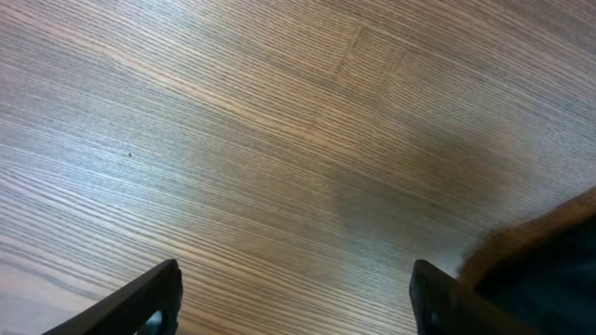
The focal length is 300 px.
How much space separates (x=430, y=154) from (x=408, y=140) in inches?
0.94

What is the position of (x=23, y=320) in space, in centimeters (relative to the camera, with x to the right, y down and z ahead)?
(-29.8, 16.5, 32.6)

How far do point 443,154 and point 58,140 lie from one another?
32.2cm

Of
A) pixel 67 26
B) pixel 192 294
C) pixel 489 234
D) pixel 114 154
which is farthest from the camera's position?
pixel 192 294

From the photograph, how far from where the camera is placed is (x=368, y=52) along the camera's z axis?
22.4 centimetres

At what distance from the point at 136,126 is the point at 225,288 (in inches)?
7.01

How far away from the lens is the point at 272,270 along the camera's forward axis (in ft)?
0.978

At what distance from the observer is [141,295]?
0.238 ft

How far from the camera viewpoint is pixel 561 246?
284 millimetres

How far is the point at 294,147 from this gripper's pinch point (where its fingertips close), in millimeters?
164

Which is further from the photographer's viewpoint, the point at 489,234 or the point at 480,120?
the point at 489,234

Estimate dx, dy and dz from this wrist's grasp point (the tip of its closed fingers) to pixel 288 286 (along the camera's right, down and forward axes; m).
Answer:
(-0.010, 0.086, 0.210)

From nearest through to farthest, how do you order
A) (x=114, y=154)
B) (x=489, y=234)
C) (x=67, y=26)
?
(x=67, y=26) < (x=114, y=154) < (x=489, y=234)

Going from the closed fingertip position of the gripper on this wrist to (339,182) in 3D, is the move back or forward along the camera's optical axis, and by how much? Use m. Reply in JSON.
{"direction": "forward", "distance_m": 0.168}

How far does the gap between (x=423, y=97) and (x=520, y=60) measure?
0.075 m

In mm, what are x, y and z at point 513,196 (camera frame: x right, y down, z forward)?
(192, 26, 268)

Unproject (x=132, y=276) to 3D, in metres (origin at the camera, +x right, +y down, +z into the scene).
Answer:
(-0.167, 0.109, 0.302)

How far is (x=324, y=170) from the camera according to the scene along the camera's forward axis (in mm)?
259

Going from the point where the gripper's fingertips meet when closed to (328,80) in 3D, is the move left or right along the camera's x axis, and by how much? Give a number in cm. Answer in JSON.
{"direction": "right", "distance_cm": 2.3}

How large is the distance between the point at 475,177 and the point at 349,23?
0.168 meters

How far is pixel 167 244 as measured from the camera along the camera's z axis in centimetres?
28.7

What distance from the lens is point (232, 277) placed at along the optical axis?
0.990 feet

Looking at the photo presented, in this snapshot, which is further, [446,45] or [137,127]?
[137,127]

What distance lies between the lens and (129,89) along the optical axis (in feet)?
0.765

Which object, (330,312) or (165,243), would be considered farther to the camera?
(330,312)

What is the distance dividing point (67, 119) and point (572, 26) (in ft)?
1.282

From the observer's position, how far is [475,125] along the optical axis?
9.61 inches
